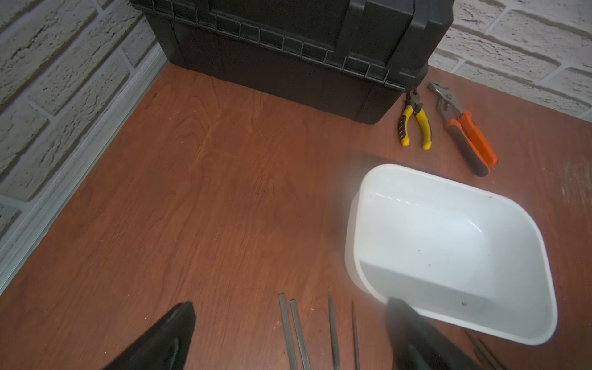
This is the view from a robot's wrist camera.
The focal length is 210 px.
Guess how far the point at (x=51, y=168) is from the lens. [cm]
32.1 cm.
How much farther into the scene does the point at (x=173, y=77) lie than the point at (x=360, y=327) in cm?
10.4 cm.
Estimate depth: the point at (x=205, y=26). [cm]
27.9 cm.
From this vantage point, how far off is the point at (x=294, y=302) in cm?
26.9 cm.
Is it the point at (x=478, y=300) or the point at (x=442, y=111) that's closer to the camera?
The point at (x=478, y=300).
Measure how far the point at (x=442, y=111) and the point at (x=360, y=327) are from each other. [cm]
40.3 cm.
